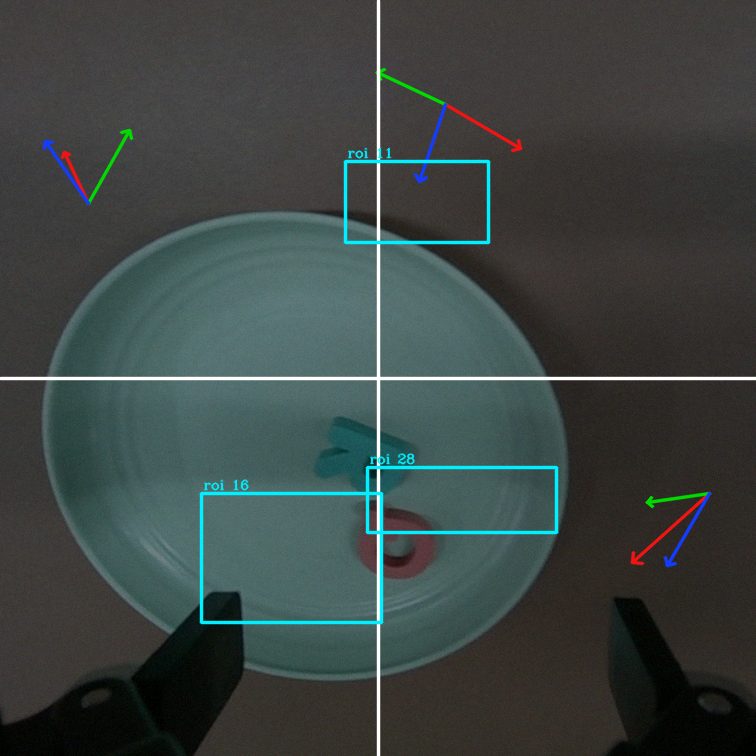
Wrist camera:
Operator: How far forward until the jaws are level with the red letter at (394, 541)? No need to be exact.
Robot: 11 cm.
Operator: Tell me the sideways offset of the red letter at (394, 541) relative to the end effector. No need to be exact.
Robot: 2 cm to the left.
